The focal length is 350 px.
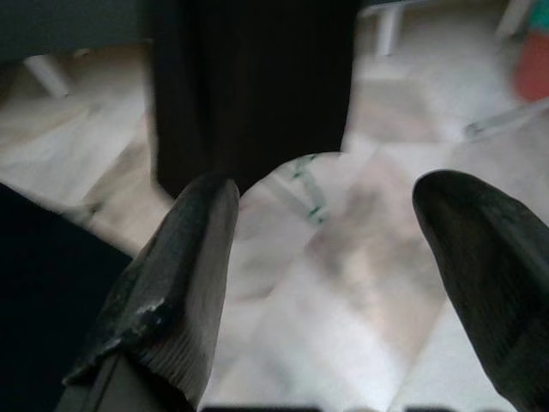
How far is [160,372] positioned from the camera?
0.200 feet

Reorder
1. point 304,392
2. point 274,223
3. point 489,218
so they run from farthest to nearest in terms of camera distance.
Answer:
1. point 274,223
2. point 304,392
3. point 489,218

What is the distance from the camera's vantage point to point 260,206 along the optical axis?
788mm

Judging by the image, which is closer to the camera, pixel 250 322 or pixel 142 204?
pixel 250 322

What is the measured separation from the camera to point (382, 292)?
66.4cm

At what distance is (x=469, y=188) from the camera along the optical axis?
80mm

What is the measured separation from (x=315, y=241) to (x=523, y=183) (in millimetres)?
488

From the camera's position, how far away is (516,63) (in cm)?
91.3

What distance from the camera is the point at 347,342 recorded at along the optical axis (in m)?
0.622

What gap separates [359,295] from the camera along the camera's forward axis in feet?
2.179

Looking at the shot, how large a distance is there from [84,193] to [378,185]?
71.1 centimetres

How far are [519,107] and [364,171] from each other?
0.428 meters

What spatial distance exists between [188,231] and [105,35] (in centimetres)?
98.2

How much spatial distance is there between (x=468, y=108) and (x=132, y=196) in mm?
861

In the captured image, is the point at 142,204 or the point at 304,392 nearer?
the point at 304,392

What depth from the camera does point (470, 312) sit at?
76mm

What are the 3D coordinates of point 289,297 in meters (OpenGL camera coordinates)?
(0.023, -0.187, -0.675)

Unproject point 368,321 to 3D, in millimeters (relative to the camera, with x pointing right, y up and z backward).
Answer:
(167, -221, -638)

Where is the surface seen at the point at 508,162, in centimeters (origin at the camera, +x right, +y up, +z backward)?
(53.0, 9.1, -79.3)

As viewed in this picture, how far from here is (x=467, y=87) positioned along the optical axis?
2.941 feet

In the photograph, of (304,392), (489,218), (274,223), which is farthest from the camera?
(274,223)

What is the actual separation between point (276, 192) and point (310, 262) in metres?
0.184

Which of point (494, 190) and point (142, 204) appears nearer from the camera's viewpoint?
point (494, 190)
